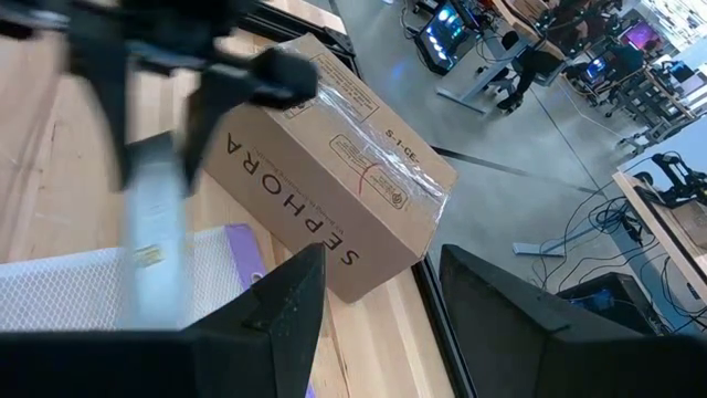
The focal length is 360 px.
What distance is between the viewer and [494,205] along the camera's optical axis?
276.8cm

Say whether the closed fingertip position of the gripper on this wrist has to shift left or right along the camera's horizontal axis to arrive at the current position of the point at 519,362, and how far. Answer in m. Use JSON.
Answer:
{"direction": "right", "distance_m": 0.020}

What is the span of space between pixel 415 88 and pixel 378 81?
1.500 feet

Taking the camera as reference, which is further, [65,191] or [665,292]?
[665,292]

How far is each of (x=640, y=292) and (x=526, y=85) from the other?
2385mm

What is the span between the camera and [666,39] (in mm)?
4335

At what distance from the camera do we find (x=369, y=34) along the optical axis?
126.53 inches

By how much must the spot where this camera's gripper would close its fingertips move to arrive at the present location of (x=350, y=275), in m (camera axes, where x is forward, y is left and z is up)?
(0.266, 0.013, -0.064)

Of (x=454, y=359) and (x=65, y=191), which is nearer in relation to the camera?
(x=65, y=191)

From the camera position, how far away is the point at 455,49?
135.39 inches

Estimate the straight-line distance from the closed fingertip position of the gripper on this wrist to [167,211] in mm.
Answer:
130

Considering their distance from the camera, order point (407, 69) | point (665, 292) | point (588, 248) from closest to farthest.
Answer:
point (665, 292), point (588, 248), point (407, 69)

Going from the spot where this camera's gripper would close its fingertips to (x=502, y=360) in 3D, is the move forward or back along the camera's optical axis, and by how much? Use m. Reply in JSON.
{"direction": "back", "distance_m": 0.037}

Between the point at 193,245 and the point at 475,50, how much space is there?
393.9cm

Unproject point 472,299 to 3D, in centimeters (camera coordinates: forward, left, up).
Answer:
(8.4, -2.8, -2.4)

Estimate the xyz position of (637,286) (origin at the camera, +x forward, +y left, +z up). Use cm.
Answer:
(206.4, -164.7, -52.4)

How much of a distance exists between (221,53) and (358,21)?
3.38 m

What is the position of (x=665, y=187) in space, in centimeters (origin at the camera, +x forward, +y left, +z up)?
(210.9, -184.5, 5.2)

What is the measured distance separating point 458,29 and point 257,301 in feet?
12.55

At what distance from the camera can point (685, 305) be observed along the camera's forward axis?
1.94 m

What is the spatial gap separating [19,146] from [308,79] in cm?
26.8

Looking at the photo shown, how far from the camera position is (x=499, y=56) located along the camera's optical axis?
10.688ft

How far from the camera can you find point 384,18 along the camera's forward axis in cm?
359.8

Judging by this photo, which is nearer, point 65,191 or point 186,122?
point 186,122

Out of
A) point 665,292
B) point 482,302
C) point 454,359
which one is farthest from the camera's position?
point 665,292

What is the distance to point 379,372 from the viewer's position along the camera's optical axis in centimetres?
37.7

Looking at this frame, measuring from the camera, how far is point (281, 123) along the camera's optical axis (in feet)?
1.05
